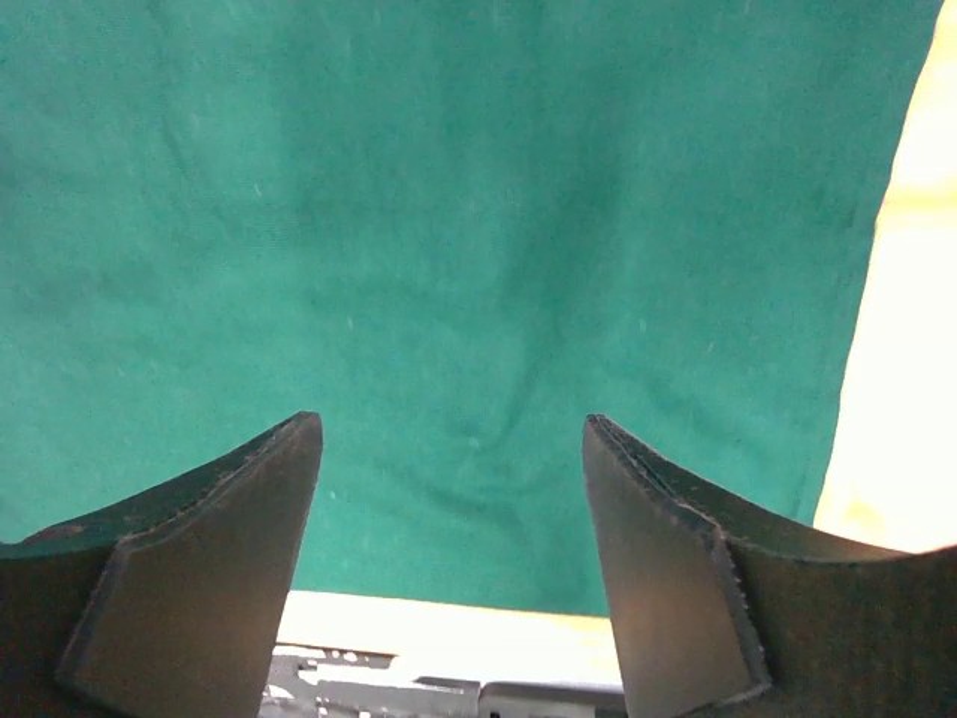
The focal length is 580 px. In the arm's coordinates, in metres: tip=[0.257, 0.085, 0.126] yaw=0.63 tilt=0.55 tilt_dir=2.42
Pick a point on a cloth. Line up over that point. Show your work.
Cloth: pixel (449, 225)
Spot straight below the gripper: (493, 319)
Error right in the image ~ -0.019 m
Error up in the image ~ 0.040 m
Image right, in the arm's axes = (cos(yaw), sin(yaw)) = (cos(0.63), sin(0.63)) = (0.808, 0.589)
Image up, in the arm's axes = (-sin(yaw), cos(yaw)) = (-0.589, 0.808)
Move = error right * image right + error up * image up = -0.019 * (0.808, 0.589) + 0.040 * (-0.589, 0.808) = (-0.039, 0.021) m
Goal = tip + move = (0.257, 0.085) + (-0.039, 0.021) = (0.218, 0.106) m
Length of the move = sqrt((-0.039)**2 + 0.021**2) = 0.044 m
Lined up before moving (within 0.02 m)? 0.044 >= 0.02, so no
